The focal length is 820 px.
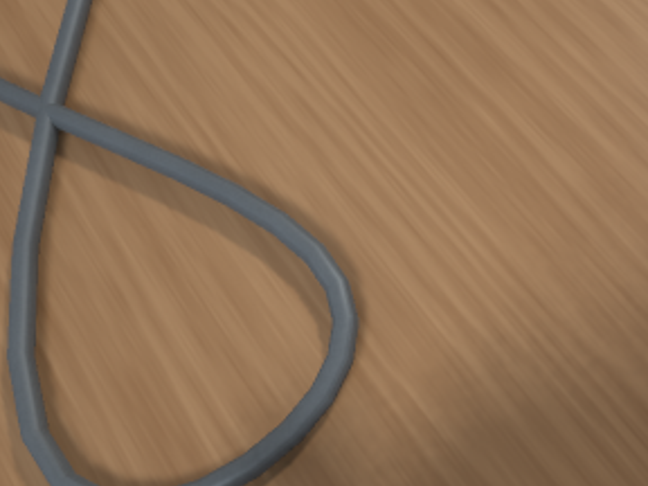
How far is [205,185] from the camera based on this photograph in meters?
0.181

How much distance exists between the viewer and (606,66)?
16.7cm

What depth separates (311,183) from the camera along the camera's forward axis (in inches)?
7.05

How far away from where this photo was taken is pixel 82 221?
195 mm

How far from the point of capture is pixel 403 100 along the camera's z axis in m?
0.180

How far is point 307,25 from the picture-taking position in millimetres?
196

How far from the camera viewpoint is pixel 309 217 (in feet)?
0.578

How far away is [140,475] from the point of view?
165 mm
